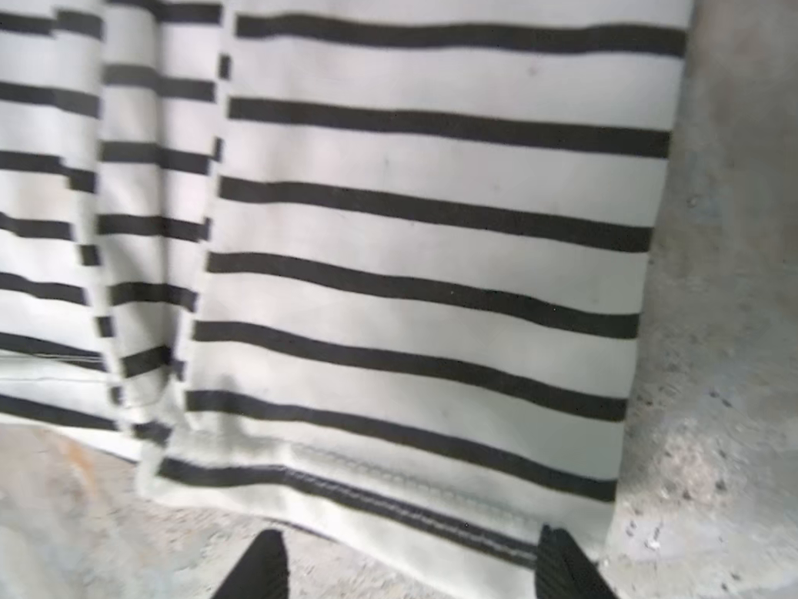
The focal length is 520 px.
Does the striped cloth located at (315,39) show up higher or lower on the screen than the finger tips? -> In the picture, the striped cloth located at (315,39) appears higher than the finger tips.
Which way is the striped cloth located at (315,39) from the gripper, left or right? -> My answer: left.
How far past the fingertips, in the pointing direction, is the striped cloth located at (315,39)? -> Looks like 2.9in.
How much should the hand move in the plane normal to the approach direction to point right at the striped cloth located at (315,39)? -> Move the gripper 0.8in to the left and 3.0in up.
